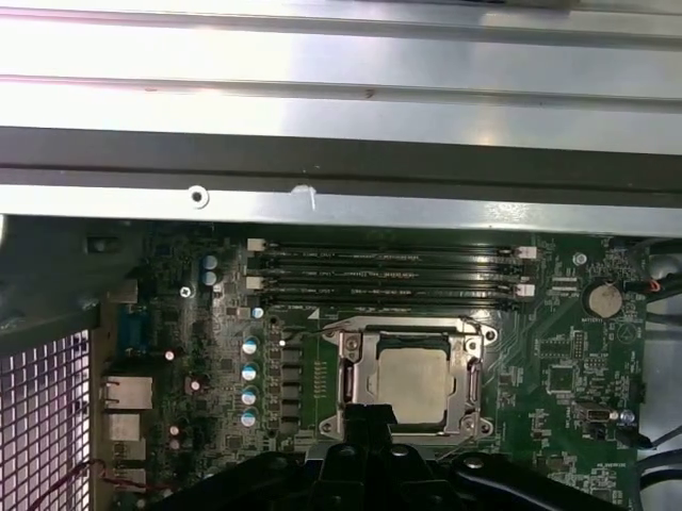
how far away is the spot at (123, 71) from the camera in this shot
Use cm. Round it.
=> 26 centimeters
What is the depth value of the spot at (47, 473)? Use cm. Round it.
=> 17 centimeters
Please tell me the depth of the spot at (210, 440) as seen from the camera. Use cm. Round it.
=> 25 centimeters
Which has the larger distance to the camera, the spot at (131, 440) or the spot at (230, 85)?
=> the spot at (230, 85)
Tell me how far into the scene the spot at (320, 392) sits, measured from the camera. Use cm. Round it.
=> 25 centimeters
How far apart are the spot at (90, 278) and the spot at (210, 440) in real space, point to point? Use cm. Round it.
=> 13 centimeters
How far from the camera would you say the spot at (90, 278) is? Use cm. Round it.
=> 16 centimeters
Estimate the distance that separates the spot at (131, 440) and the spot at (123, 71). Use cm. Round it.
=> 22 centimeters
